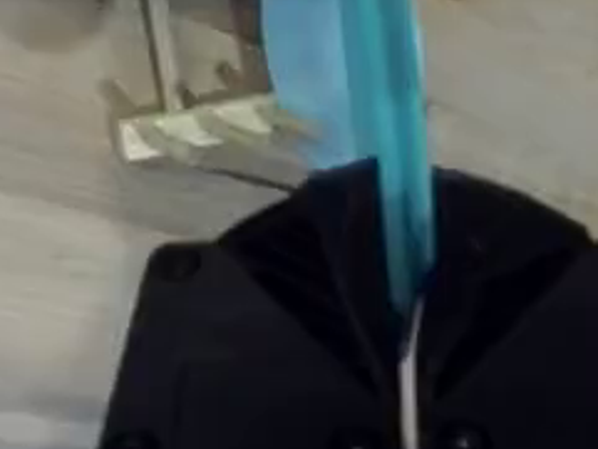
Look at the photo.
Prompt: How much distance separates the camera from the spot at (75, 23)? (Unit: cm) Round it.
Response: 37

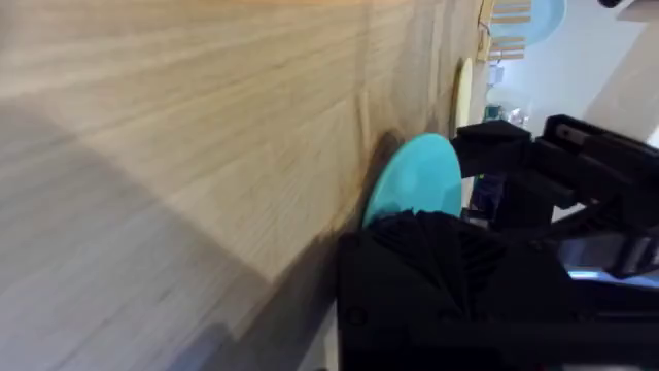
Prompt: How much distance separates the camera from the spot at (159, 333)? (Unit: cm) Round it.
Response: 8

